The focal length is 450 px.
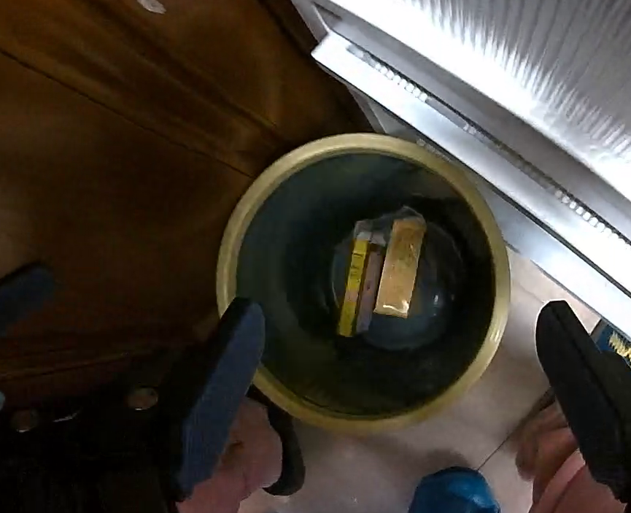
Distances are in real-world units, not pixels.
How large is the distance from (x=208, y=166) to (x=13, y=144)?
14.6 centimetres

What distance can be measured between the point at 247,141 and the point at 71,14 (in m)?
0.175

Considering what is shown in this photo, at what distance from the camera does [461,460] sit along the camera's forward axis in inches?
19.50

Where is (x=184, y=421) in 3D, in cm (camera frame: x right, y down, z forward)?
(-2.5, 3.1, 7.9)

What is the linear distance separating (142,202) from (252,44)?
0.120 m

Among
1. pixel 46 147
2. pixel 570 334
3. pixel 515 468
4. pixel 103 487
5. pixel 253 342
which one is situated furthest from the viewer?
pixel 515 468

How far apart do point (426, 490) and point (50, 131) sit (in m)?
0.514

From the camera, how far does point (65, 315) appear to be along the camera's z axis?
0.926ft

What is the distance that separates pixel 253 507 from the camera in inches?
22.19

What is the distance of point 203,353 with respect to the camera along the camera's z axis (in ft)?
0.324

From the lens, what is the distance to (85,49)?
0.166 metres

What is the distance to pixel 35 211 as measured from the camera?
20.9 centimetres

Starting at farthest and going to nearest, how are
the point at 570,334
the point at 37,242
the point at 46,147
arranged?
the point at 37,242 > the point at 46,147 > the point at 570,334

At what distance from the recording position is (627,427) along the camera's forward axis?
63 mm

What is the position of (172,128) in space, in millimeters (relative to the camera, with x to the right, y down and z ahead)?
(-85, -71, 247)

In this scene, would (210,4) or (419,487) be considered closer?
(210,4)

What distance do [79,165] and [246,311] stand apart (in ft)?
0.511

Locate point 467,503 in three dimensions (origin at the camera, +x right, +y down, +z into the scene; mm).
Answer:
(156, 286, 440)

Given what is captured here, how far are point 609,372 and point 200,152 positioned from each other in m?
0.262

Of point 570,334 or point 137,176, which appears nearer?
point 570,334

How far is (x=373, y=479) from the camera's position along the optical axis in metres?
0.518

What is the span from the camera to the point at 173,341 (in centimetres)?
43.1
